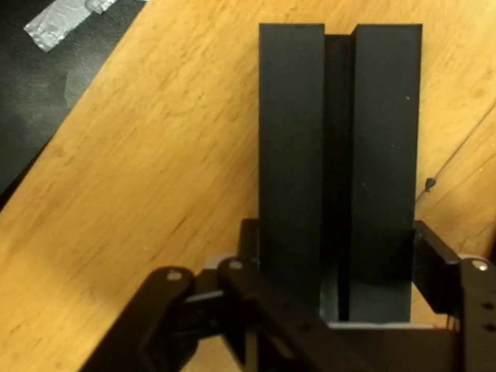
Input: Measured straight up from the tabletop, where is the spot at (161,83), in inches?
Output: 0.0 in
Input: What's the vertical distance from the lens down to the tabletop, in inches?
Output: 6.5 in
